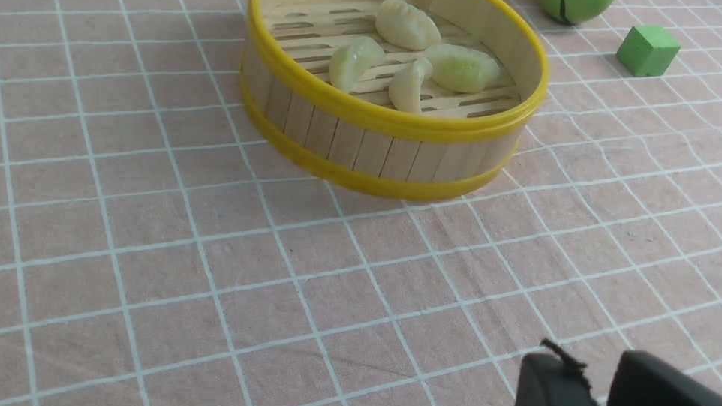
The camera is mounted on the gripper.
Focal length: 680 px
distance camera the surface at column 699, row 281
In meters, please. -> 0.518
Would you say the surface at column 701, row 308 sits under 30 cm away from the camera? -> No
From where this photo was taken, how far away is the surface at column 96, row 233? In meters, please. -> 0.394
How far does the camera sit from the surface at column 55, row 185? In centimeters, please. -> 41.0
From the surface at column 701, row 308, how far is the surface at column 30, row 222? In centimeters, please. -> 45.3
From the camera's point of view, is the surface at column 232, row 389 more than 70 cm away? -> No
